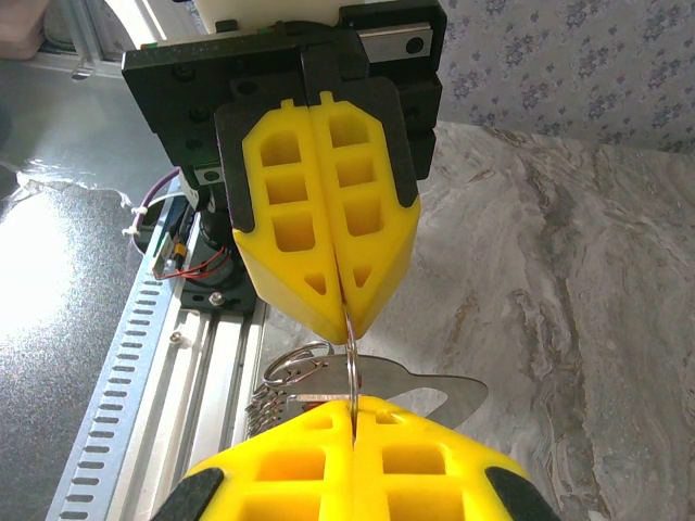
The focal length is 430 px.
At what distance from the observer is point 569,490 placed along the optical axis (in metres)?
0.354

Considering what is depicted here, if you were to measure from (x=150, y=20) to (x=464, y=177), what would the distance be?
15.74 inches

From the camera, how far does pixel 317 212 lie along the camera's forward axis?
0.110 meters

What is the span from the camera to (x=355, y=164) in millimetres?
114

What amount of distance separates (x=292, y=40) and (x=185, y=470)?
31.9 cm

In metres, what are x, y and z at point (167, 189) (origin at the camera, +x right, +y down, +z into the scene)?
(-0.208, -0.082, 0.485)

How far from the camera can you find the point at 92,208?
0.452 m

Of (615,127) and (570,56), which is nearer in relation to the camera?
(570,56)

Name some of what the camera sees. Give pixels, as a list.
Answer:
- keyring [286,378]

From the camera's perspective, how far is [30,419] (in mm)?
329

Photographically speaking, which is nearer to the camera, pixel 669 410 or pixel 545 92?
pixel 669 410

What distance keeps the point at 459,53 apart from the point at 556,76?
0.159 m

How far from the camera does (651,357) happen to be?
0.444m

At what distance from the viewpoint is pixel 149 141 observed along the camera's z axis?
0.522 m

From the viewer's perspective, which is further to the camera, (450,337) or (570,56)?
(570,56)

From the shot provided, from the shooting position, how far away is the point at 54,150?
19.34 inches

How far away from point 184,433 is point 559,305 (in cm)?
39.8

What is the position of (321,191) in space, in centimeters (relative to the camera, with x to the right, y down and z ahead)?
(-0.7, -1.8, 11.2)
